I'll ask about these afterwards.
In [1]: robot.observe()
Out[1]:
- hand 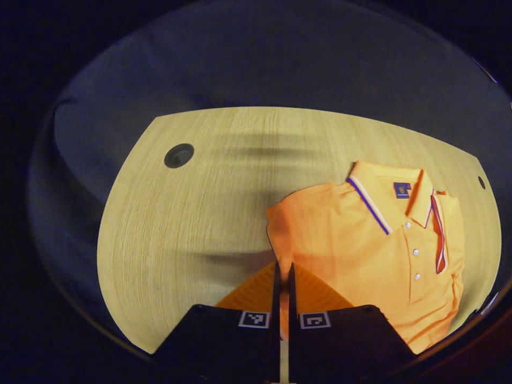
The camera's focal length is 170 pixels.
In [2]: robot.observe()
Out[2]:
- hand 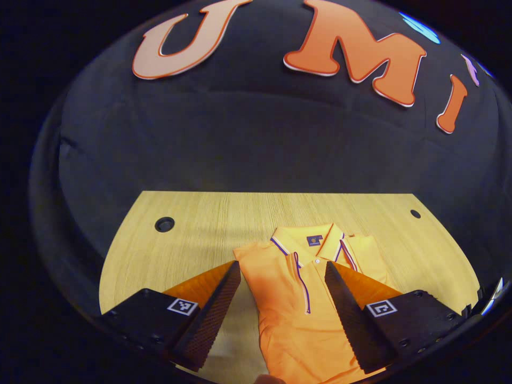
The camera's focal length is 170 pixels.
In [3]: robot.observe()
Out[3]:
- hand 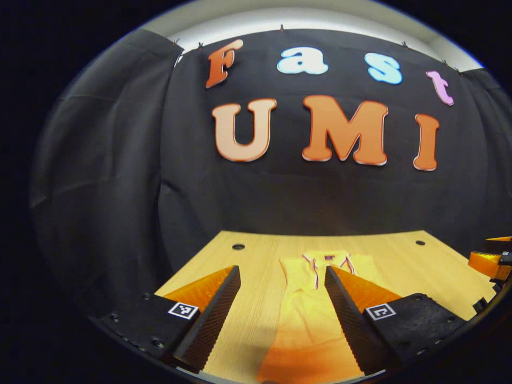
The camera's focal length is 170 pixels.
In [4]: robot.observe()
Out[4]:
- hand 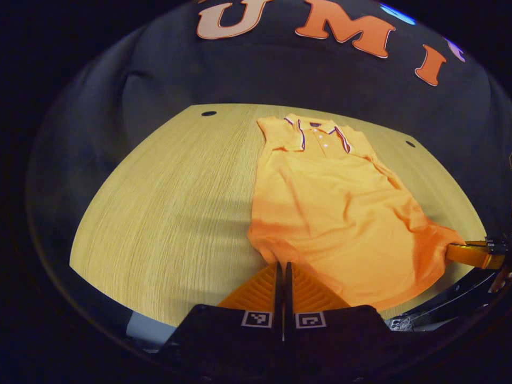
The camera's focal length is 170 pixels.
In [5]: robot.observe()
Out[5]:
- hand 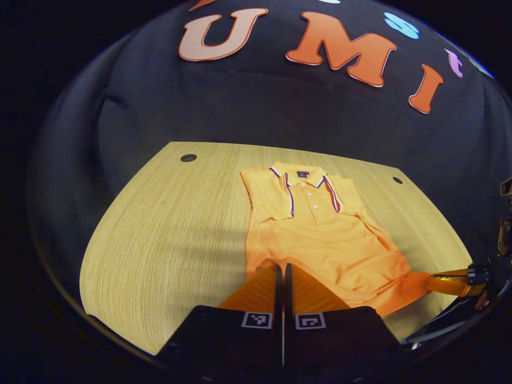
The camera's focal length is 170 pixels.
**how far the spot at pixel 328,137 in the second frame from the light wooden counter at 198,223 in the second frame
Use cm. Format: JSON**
{"result_cm": 40.2}

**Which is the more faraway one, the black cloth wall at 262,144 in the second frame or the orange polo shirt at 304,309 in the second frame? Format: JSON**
{"result": "black cloth wall"}

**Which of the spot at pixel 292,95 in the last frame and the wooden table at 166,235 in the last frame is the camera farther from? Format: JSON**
{"result": "spot at pixel 292,95 in the last frame"}

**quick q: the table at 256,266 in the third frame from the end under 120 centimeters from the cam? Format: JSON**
{"result": true}

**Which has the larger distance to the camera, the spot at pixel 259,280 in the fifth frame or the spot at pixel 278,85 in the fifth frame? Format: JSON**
{"result": "spot at pixel 278,85 in the fifth frame"}

